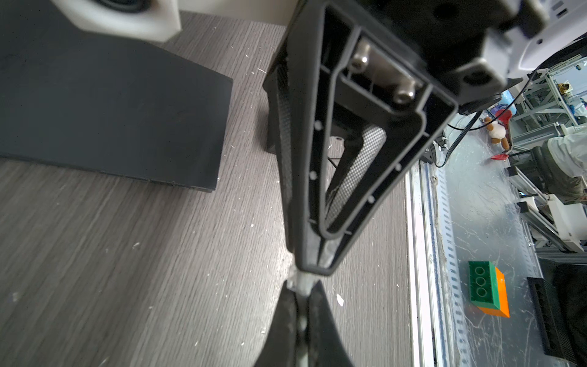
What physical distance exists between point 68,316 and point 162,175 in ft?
0.289

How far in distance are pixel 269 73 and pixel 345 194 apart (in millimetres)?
66

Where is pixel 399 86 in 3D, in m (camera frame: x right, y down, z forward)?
(0.036, -0.030, 0.074)

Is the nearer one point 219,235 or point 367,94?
point 367,94

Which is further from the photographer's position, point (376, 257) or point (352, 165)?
point (376, 257)

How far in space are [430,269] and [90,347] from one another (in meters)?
0.372

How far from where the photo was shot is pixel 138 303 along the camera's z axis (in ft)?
0.443

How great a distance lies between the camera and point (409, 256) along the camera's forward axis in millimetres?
295

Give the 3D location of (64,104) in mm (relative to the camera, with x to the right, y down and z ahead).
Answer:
(-144, -40, 124)

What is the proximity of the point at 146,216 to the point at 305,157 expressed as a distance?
145 mm

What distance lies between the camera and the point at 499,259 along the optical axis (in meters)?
0.440

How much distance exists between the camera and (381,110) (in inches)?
3.08

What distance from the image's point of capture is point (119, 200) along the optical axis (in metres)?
0.145

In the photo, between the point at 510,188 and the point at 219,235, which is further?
the point at 510,188

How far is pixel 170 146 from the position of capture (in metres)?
0.149

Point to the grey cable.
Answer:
(302, 283)

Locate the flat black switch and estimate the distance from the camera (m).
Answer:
[111, 111], 0.136 m

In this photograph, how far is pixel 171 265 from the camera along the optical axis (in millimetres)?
149

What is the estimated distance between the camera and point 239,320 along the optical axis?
16.2 centimetres
